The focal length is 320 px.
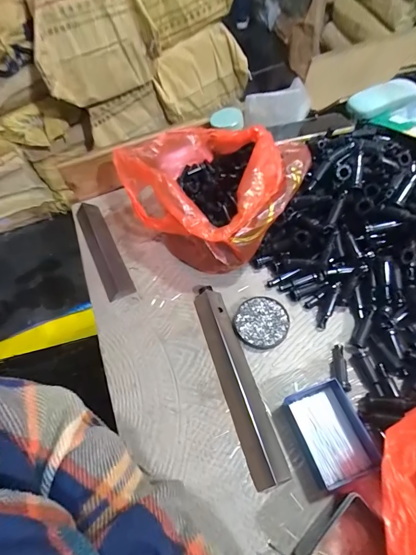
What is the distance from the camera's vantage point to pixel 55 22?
3.762 ft

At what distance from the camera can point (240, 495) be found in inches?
15.95

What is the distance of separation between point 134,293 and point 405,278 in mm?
446

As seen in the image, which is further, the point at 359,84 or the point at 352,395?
the point at 359,84

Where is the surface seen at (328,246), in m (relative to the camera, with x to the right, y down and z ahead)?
(0.199, -0.051, 0.530)

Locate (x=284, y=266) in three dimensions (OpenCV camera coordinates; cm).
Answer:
(13.0, -1.8, 54.8)

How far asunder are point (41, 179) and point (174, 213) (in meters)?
1.790

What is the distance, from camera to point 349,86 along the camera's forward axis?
74.6 cm

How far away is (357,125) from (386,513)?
63.7 centimetres

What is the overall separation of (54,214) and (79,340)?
97.0 centimetres

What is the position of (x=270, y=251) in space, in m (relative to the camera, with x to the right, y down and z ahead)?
(0.110, -0.046, 0.564)

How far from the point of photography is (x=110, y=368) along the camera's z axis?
506 mm

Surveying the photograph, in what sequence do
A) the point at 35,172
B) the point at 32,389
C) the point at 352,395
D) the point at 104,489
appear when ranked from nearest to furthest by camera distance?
the point at 104,489 → the point at 32,389 → the point at 352,395 → the point at 35,172

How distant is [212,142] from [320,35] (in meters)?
2.139

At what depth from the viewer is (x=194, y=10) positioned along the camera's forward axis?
122.5cm

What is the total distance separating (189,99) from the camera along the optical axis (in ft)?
5.106

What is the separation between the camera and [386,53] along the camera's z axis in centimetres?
71.2

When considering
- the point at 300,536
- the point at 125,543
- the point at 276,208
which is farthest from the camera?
the point at 276,208

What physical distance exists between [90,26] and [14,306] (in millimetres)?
1345

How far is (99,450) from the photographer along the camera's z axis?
28.7 centimetres

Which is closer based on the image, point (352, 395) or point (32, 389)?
point (32, 389)

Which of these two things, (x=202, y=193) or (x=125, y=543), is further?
(x=202, y=193)

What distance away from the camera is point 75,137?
169.6cm
